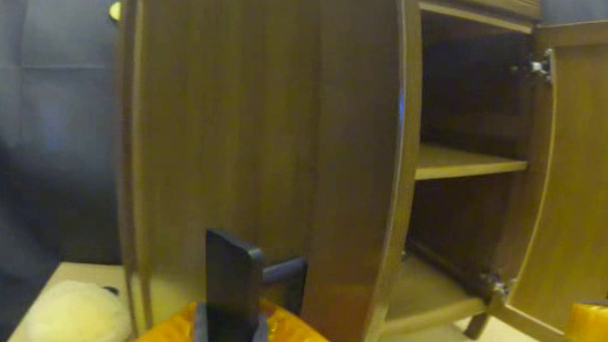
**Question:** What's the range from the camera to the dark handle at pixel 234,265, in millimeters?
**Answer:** 118mm

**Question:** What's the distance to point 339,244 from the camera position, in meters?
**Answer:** 0.144m

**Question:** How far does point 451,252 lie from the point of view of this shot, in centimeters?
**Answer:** 76.7cm

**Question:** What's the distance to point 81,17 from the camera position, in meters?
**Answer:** 0.725m

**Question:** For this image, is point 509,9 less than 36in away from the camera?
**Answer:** yes

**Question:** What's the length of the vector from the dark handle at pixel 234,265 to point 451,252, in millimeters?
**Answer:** 760mm

